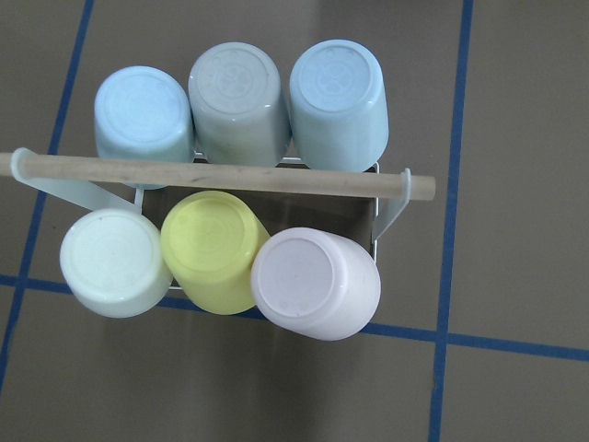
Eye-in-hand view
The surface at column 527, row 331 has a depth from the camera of thirty-seven centimetres.
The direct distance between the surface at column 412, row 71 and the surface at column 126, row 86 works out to twenty-eight centimetres.
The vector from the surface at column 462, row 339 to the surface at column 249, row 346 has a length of nineteen centimetres.
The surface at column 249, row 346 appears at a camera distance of thirty-nine centimetres.
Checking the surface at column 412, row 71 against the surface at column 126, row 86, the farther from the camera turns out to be the surface at column 412, row 71.
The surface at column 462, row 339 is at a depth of thirty-eight centimetres.
